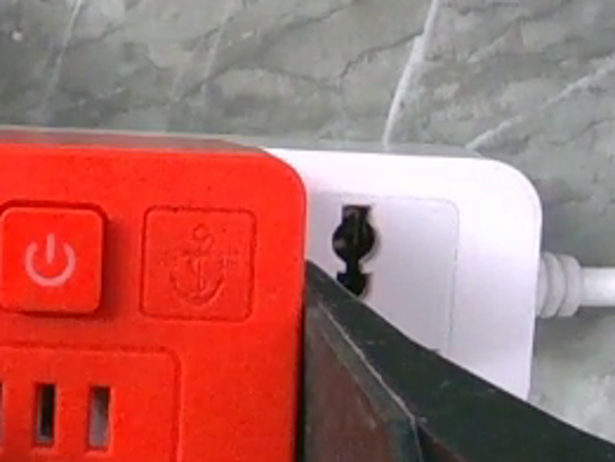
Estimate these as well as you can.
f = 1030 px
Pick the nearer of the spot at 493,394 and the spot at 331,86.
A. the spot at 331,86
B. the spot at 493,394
B.

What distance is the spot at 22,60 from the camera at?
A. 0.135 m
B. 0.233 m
B.

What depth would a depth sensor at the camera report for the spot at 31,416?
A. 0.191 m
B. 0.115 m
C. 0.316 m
B.

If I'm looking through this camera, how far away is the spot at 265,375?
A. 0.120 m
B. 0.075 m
A.

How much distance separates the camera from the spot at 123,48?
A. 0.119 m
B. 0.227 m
B.

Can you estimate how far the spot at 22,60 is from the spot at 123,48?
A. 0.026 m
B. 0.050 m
A.

